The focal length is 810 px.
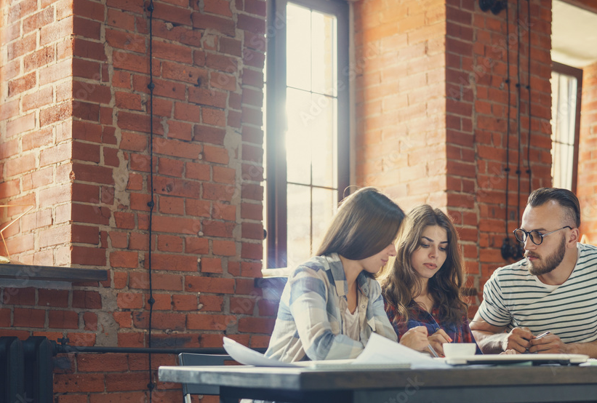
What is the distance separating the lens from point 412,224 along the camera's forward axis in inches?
109

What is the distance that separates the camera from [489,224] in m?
4.06

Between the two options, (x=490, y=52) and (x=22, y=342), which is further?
(x=490, y=52)

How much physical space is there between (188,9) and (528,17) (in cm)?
208

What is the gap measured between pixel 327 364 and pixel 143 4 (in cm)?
190

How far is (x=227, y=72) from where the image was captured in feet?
10.5

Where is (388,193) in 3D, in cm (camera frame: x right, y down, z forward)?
(46, -4, 414)

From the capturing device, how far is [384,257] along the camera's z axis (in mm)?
2324

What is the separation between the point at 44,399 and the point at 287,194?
1.72 m

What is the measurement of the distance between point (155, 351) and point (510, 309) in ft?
4.08

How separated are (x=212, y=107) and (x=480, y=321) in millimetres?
1280

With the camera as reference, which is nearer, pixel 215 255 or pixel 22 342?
pixel 22 342

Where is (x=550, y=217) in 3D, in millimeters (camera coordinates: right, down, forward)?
(858, 56, 2775)

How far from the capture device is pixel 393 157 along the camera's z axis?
413 centimetres

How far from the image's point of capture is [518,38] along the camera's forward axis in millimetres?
4303

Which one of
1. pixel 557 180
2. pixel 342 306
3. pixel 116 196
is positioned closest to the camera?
pixel 342 306

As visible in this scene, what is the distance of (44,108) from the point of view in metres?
2.89

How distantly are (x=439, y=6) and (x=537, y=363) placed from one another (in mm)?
2656

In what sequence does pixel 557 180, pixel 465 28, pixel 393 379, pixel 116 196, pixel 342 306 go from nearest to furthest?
pixel 393 379
pixel 342 306
pixel 116 196
pixel 465 28
pixel 557 180

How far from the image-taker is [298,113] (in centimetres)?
405

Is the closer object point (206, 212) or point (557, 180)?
point (206, 212)

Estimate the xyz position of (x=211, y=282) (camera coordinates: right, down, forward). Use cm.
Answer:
(-33, 31, 308)

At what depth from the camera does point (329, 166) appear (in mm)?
4209
